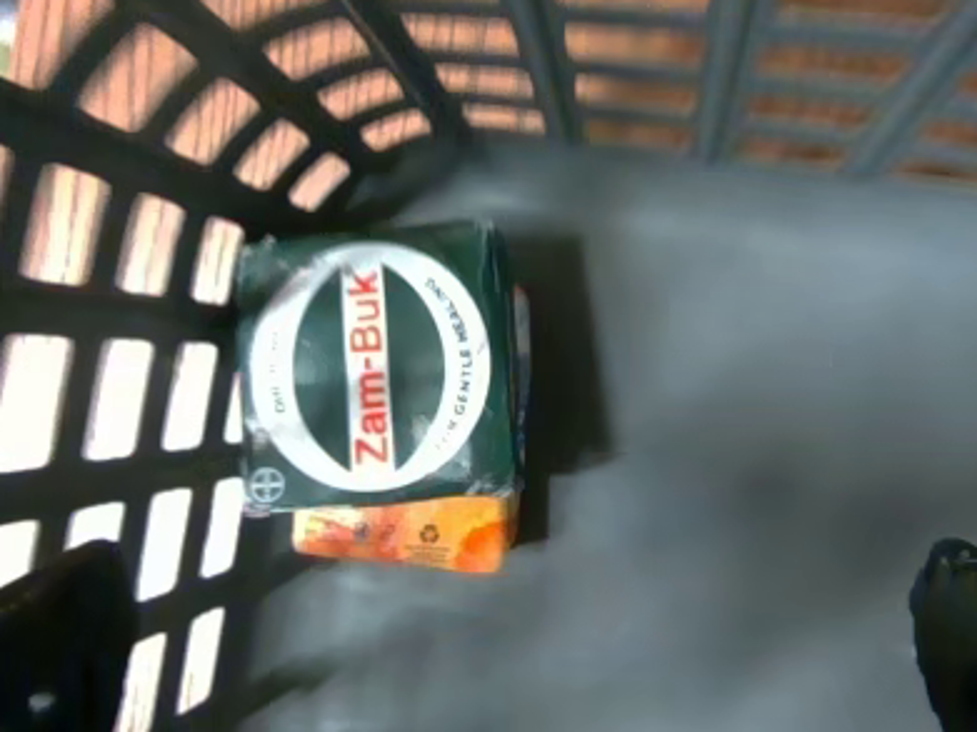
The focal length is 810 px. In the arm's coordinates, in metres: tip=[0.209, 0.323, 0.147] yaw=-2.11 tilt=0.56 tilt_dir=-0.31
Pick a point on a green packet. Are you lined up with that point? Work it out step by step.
Green packet: at (378, 311)
Spot straight below the gripper: (576, 468)
Error right in the picture ≈ -0.043 m
Error up in the picture ≈ 0.041 m
Picture right, in the arm's axes = (cos(yaw), sin(yaw)) = (cos(-2.11), sin(-2.11)) = (-0.513, -0.858)
Picture up, in the arm's axes = (-sin(yaw), cos(yaw)) = (0.858, -0.513)
Move = error right × picture right + error up × picture up = -0.043 × (-0.513, -0.858) + 0.041 × (0.858, -0.513) = (0.057, 0.016) m
Goal = tip + move = (0.209, 0.323) + (0.057, 0.016) = (0.266, 0.339) m
Length of the move = √(0.057² + 0.016²) = 0.059 m
Lined up (within 0.02 m)? 0.059 ≥ 0.02, so no
